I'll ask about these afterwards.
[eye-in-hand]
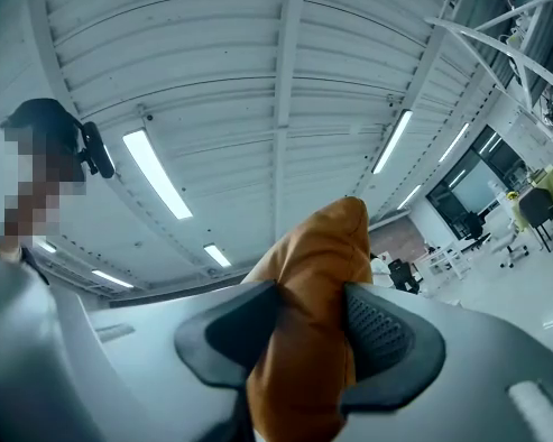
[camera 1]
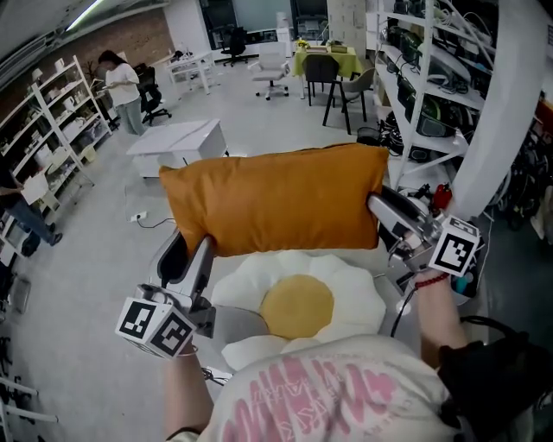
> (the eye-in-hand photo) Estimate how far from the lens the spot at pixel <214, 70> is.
It's 1.14 m away.
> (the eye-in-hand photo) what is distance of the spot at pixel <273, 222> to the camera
Looks like 3.67 m.
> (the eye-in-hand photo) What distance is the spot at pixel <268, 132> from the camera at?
1.63 m or so.
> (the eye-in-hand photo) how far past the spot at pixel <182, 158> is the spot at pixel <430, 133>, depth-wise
My estimate is 0.65 m.
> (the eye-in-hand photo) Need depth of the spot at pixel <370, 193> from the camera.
Roughly 3.98 m.
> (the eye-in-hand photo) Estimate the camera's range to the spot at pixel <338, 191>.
Estimated at 3.39 m.
